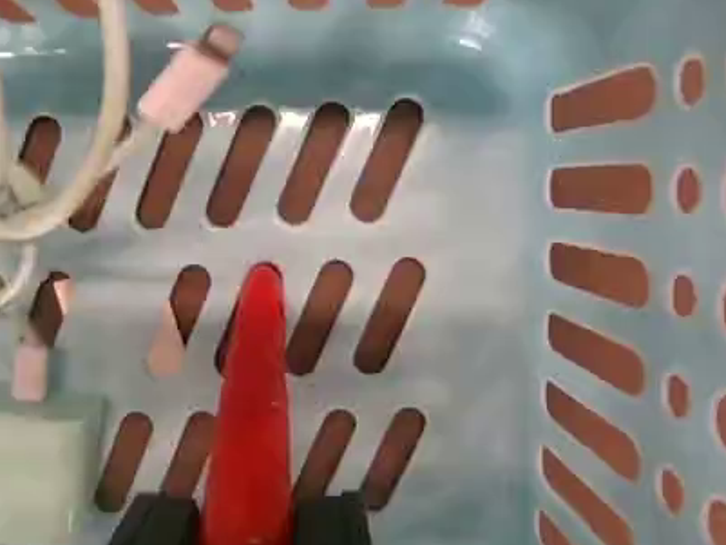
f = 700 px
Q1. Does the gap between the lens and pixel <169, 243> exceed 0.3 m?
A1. no

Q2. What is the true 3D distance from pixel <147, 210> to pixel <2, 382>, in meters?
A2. A straight line from pixel <147, 210> to pixel <2, 382> would be 0.075 m long.

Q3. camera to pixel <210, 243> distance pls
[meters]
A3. From the lens, pixel <210, 243> is about 0.215 m away.

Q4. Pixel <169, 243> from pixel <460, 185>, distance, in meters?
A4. The straight-line distance between pixel <169, 243> and pixel <460, 185> is 0.091 m.

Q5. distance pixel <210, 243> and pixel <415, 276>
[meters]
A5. The distance from pixel <210, 243> to pixel <415, 276> is 0.064 m.

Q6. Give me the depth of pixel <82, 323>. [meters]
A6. The distance from the camera to pixel <82, 323> is 0.215 m.

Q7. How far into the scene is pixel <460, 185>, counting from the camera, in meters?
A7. From the lens, pixel <460, 185> is about 0.216 m away.

